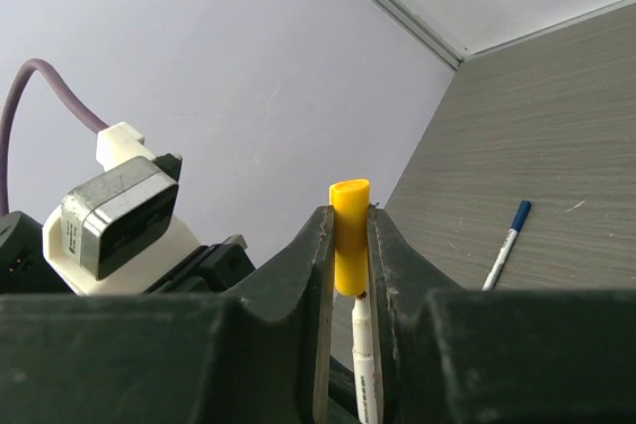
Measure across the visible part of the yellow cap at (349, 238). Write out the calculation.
Real span ≈ 4.1 cm
Edge pixels: (349, 180), (349, 296)
Apparent span = 296 - 180 = 116 px
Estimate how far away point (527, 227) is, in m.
0.551
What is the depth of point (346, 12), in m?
0.916
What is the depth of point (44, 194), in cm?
68.8
